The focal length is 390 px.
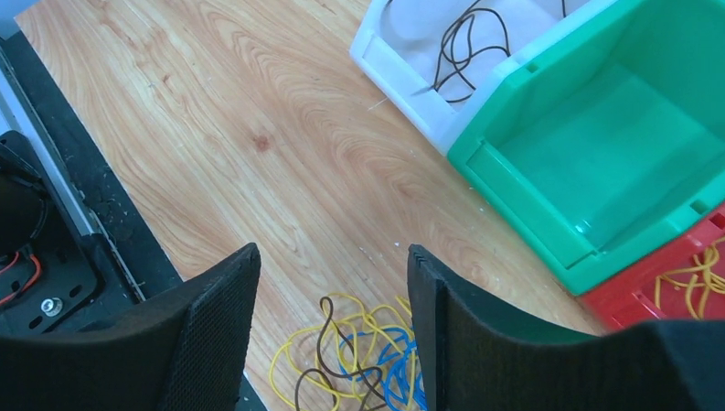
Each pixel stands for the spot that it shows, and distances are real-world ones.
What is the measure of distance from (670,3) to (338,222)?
0.27 metres

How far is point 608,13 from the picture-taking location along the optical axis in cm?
24.4

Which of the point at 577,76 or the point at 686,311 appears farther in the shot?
the point at 577,76

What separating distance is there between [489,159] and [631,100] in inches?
5.63

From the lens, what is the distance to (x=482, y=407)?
0.221 feet

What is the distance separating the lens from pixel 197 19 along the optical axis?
394mm

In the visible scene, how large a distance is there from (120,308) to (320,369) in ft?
0.53

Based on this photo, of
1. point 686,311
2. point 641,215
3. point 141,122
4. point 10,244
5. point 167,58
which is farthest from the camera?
point 167,58

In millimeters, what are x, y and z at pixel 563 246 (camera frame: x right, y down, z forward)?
(119, 24, 235)

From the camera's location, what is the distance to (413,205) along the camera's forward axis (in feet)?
0.98

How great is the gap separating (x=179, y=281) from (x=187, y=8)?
0.932 feet

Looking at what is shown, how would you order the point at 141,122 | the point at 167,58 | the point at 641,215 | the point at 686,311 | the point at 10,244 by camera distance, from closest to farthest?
the point at 686,311, the point at 641,215, the point at 10,244, the point at 141,122, the point at 167,58

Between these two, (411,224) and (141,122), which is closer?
(411,224)

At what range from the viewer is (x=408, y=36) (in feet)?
1.10

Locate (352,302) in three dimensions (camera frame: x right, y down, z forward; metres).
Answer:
(-0.007, 0.068, 0.276)

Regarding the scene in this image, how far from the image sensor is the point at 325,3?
38.2 centimetres

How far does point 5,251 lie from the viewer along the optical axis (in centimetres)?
29.5

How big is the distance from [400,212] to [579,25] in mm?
165

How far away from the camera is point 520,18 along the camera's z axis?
34.5 cm

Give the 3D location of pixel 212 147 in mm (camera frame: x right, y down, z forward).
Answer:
(-130, -50, 337)

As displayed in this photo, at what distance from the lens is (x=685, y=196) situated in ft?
0.70

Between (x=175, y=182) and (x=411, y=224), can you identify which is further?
(x=175, y=182)

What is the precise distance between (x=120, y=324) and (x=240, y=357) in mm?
51
